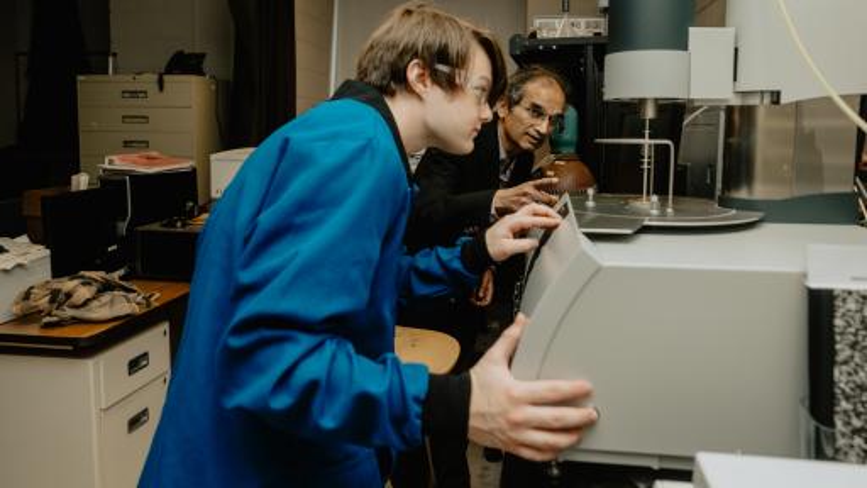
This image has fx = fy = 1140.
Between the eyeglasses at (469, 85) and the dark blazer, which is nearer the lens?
eyeglasses
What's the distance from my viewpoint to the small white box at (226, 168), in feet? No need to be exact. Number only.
14
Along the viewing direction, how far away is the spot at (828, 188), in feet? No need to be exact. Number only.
8
